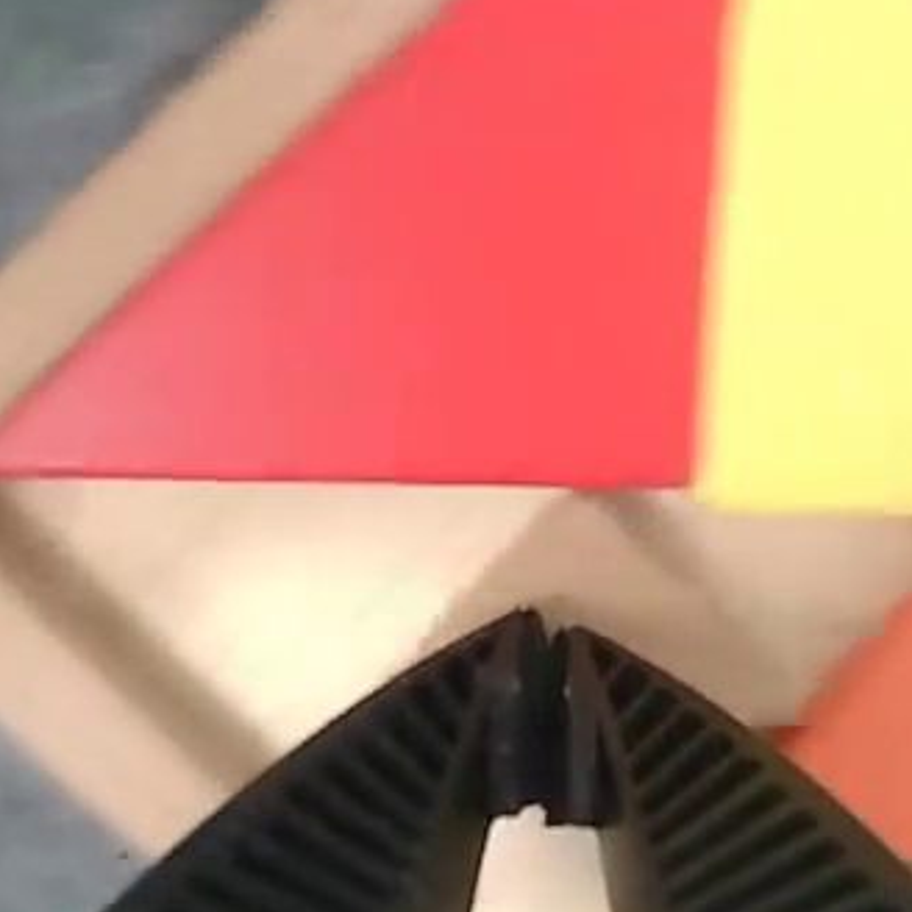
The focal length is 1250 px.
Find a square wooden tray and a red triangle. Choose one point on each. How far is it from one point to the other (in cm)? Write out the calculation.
Square wooden tray: pixel (157, 632), depth ≈ 12.8 cm
Red triangle: pixel (454, 290), depth ≈ 11.9 cm
Difference in the image plane ≈ 4.6 cm
Depth difference = 12.8 - 11.9 = 0.9 cm
Straight-line distance = sqrt(difference in the image plane^2 + depth difference^2) = sqrt(4.6^2 + 0.9^2) = 4.7 cm
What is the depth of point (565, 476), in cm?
12.3
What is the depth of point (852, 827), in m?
0.096
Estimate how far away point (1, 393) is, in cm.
11.6
